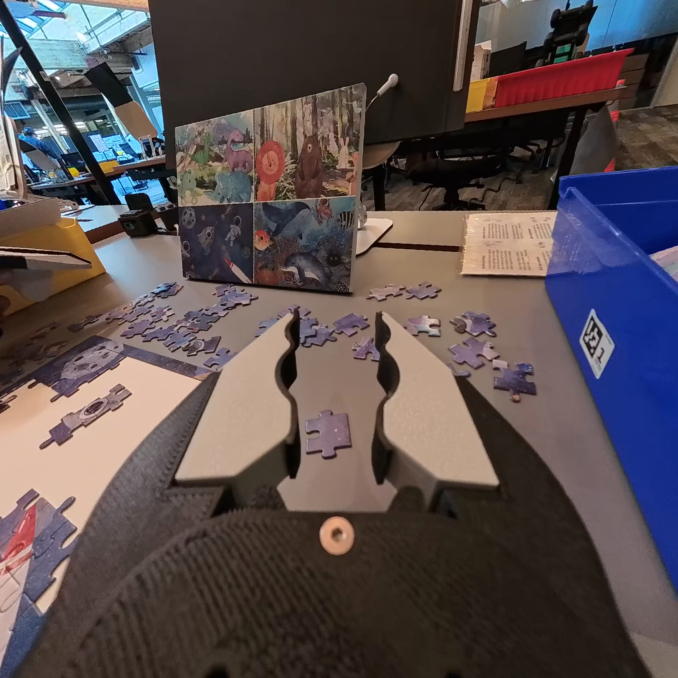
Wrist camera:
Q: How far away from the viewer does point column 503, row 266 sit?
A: Close to 344mm.
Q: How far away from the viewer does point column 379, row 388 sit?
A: Close to 233mm.
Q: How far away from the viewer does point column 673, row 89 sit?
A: Close to 4324mm.
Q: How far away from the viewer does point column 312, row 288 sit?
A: Close to 373mm.
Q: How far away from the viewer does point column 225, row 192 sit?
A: Close to 406mm.
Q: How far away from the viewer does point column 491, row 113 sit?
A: Close to 1210mm.
